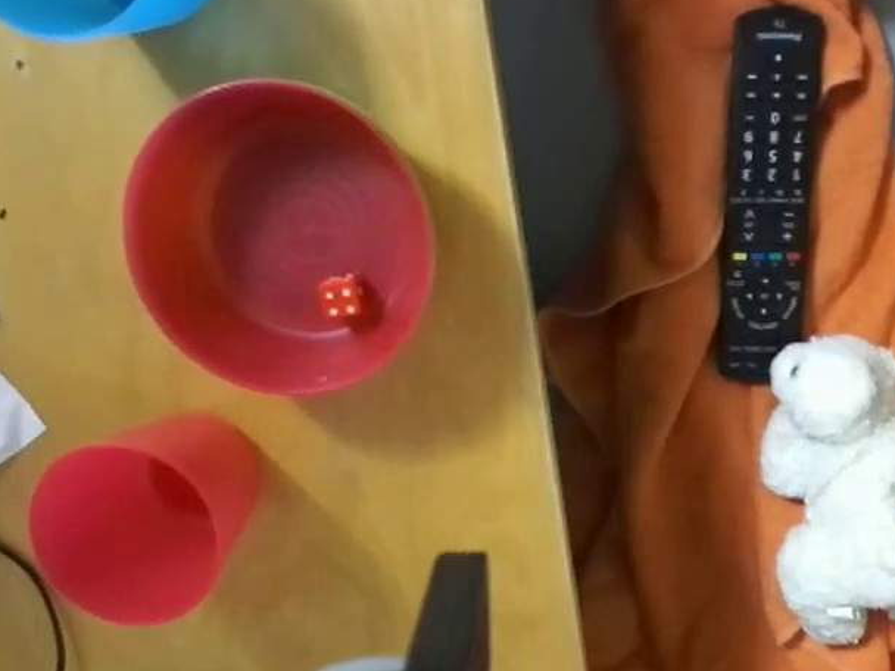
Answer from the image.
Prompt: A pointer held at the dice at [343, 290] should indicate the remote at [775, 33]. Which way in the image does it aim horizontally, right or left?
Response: Right

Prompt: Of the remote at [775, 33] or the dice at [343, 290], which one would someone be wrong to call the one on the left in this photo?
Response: The remote

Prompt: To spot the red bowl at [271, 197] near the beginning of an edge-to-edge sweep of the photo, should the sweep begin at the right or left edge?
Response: Left

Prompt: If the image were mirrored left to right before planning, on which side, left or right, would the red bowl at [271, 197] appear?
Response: Right

